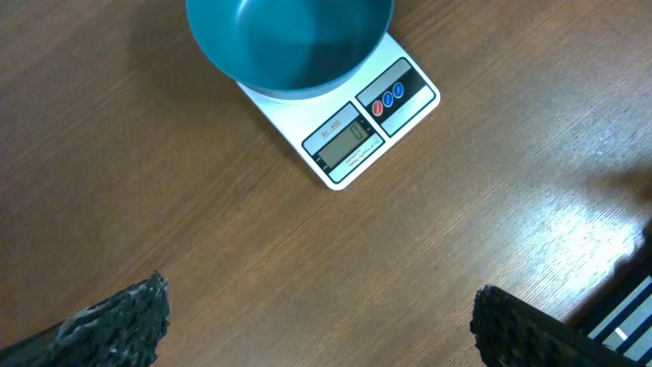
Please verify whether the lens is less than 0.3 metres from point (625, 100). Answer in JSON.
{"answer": false}
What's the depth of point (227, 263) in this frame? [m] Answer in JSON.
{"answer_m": 0.340}
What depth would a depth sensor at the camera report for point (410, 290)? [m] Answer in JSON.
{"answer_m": 0.335}
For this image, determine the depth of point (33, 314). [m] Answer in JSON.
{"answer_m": 0.336}
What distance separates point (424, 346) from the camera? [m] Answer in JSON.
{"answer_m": 0.329}
